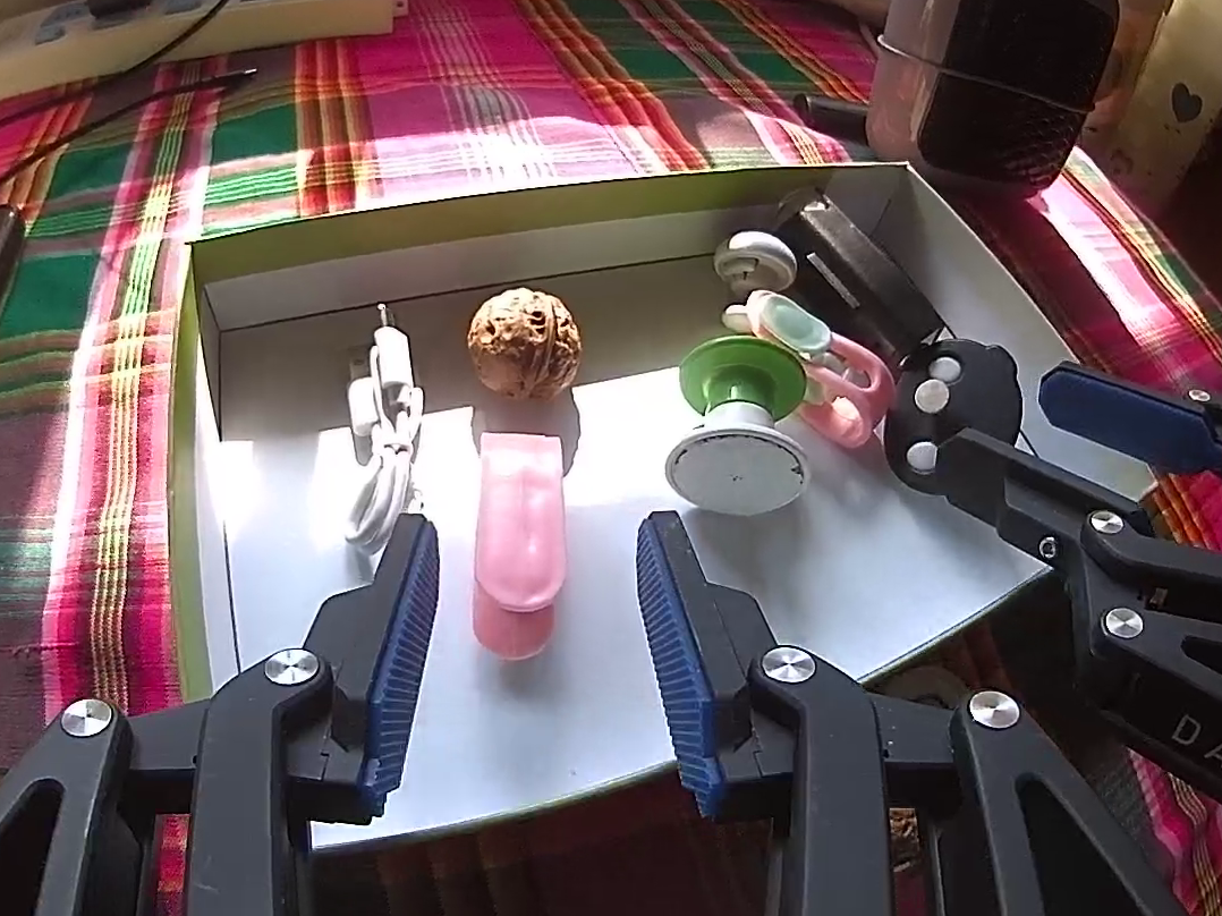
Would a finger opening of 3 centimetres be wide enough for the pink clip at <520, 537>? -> Yes
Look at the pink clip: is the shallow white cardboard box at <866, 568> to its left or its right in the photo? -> Right
